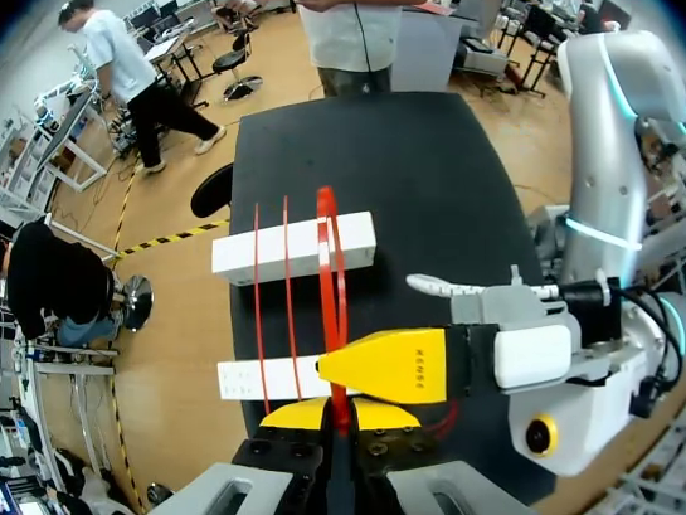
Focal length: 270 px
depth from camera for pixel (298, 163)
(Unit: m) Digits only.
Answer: 0.611
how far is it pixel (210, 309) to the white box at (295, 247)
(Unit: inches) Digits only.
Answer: 44.2
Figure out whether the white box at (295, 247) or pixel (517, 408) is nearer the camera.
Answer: pixel (517, 408)
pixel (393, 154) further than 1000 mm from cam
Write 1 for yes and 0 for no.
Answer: 0
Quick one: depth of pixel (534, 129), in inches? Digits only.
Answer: 63.8
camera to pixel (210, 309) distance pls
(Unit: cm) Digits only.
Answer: 129.8
